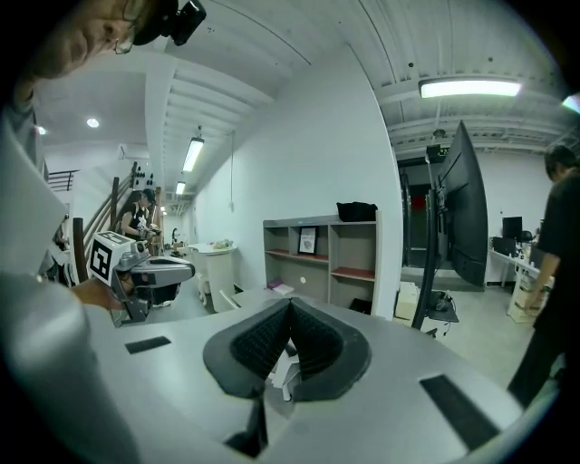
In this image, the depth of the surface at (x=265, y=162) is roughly 1.35 meters.
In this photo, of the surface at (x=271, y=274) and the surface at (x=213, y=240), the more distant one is the surface at (x=213, y=240).
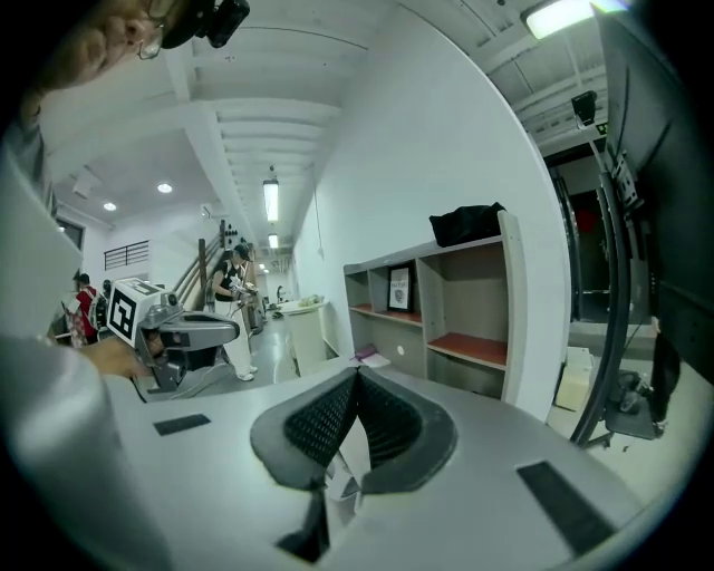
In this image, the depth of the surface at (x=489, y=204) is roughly 0.37 meters.
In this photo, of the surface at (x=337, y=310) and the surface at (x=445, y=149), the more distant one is the surface at (x=337, y=310).
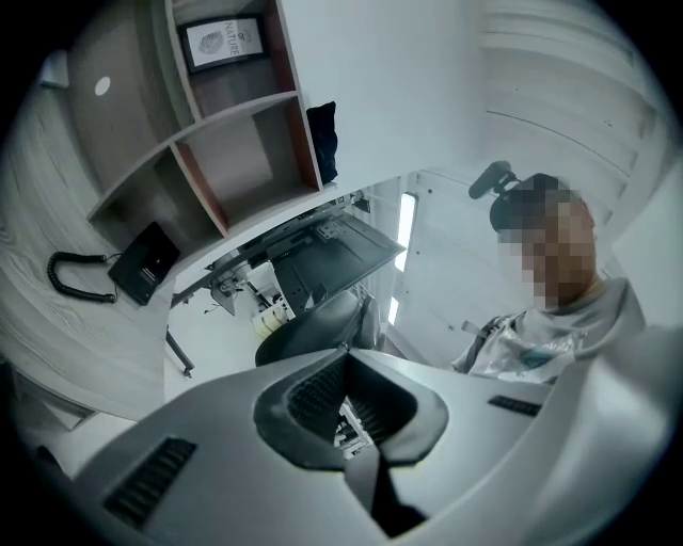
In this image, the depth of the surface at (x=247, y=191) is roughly 0.41 meters.
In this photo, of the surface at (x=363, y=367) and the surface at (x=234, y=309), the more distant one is the surface at (x=234, y=309).
